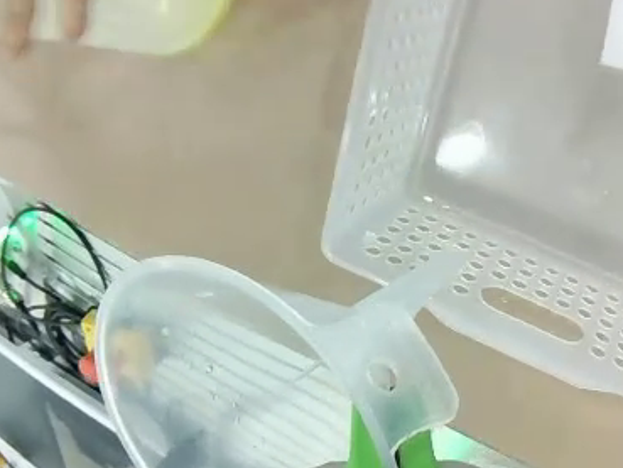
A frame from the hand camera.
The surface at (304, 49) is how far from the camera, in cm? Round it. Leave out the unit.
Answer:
35
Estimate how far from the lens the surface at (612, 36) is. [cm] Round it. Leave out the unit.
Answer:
26
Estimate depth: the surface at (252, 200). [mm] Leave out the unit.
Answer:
414
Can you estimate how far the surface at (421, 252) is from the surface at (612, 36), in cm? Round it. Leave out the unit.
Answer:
14
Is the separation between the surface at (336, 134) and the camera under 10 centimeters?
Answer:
no
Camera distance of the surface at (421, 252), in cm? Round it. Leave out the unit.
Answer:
31
